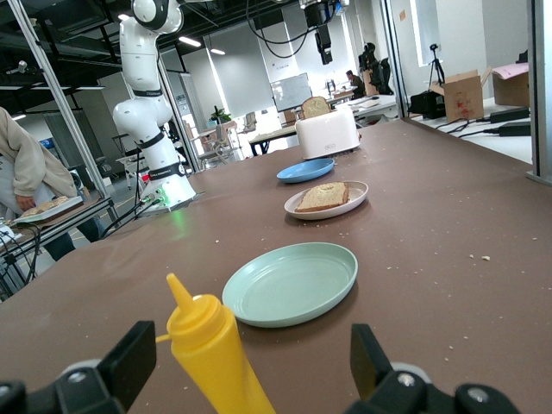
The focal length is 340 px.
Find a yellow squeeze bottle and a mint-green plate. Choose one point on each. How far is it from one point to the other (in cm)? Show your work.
Yellow squeeze bottle: pixel (202, 327), depth ≈ 21.1 cm
Mint-green plate: pixel (296, 282), depth ≈ 49.9 cm
Difference in the image plane ≈ 8.3 cm
Depth difference = 49.9 - 21.1 = 28.8 cm
Distance = √(difference in the image plane² + depth difference²) = √(8.3² + 28.8²) = 30.0 cm
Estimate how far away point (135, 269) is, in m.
0.739
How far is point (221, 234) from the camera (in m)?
0.810
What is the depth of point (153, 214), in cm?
121.4
